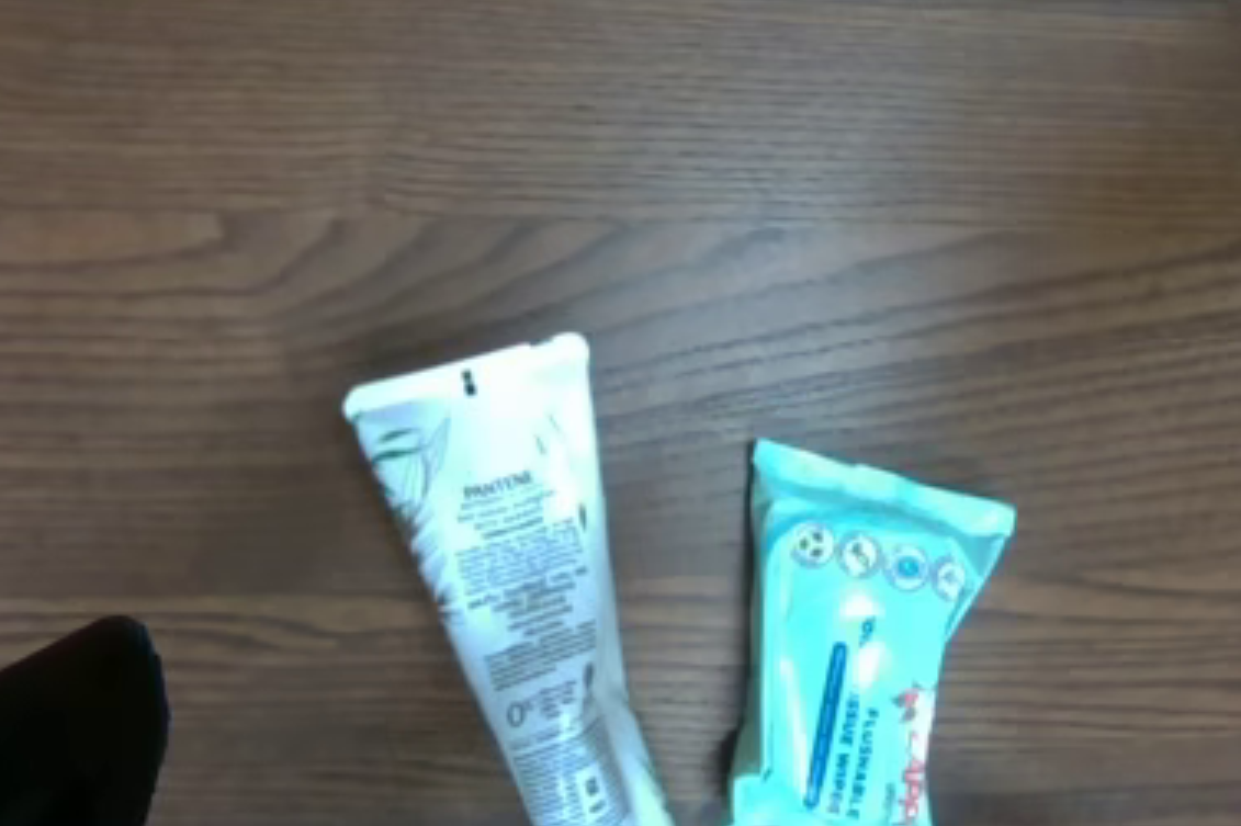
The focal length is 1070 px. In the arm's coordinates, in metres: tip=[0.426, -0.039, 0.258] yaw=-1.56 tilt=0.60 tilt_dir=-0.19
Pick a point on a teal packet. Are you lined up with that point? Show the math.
Teal packet: pixel (873, 544)
Where the gripper would land if lowered straight down: (593, 512)
Error right in the picture ≈ 0.091 m
Error up in the picture ≈ -0.011 m
Picture right, in the arm's axes = (cos(yaw), sin(yaw)) = (cos(-1.56), sin(-1.56)) = (0.011, -1.000)
Picture up, in the arm's axes = (-sin(yaw), cos(yaw)) = (1.000, 0.011)
Move = error right × picture right + error up × picture up = 0.091 × (0.011, -1.000) + (-0.011) × (1.000, 0.011) = (-0.010, -0.091) m
Goal = tip + move = (0.426, -0.039) + (-0.010, -0.091) = (0.416, -0.130) m
Length of the move = √((-0.010)² + (-0.091)²) = 0.092 m
Lined up (within 0.02 m)? 0.092 ≥ 0.02, so no
